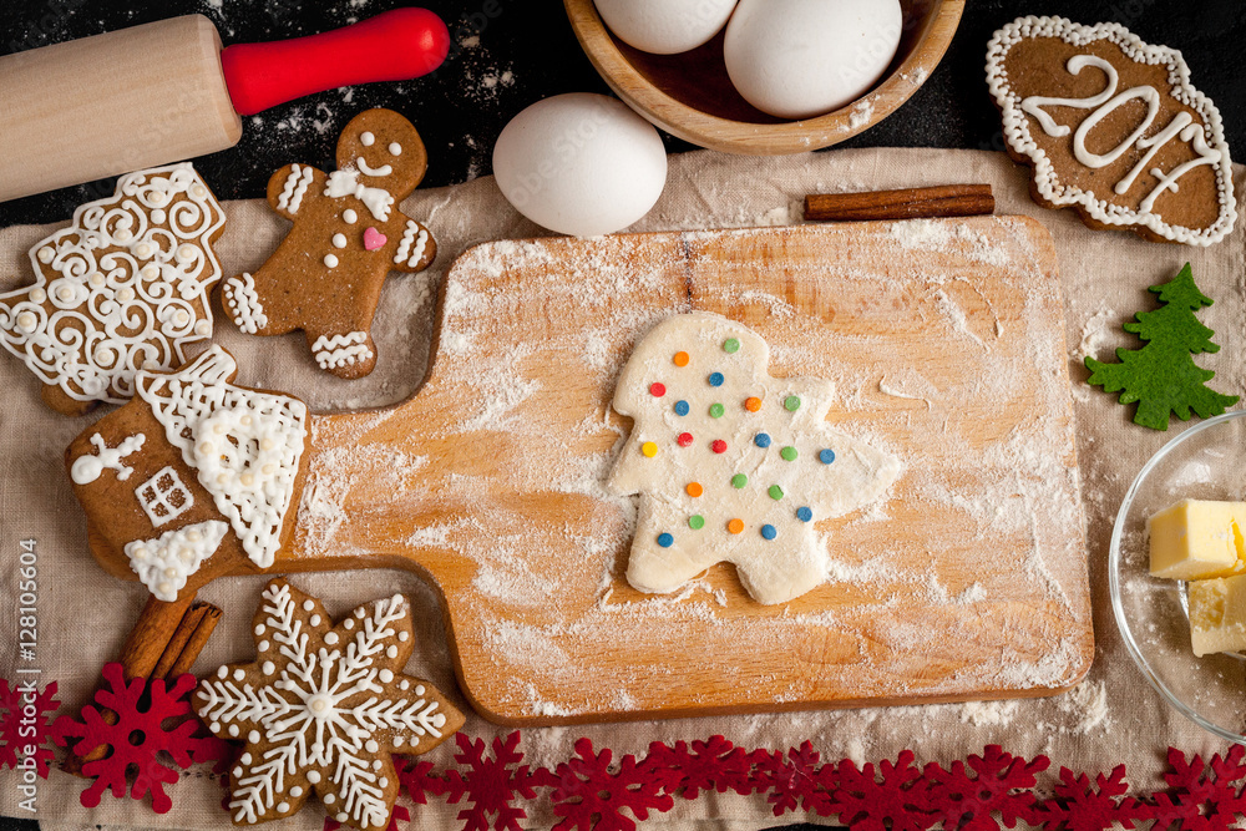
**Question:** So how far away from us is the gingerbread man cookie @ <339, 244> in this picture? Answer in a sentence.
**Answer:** By my estimate, the gingerbread man cookie @ <339, 244> is 0.443 meters from the camera.

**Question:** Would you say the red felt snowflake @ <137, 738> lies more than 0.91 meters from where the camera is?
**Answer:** No.

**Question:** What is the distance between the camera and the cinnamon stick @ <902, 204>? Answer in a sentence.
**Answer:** From where the picture was taken, the cinnamon stick @ <902, 204> is about 0.446 meters away.

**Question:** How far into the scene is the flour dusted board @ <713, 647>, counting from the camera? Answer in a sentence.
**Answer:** From the lens, the flour dusted board @ <713, 647> is about 0.424 meters away.

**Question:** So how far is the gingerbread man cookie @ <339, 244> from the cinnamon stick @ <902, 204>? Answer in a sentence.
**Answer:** The distance from the gingerbread man cookie @ <339, 244> to the cinnamon stick @ <902, 204> is 0.211 meters.

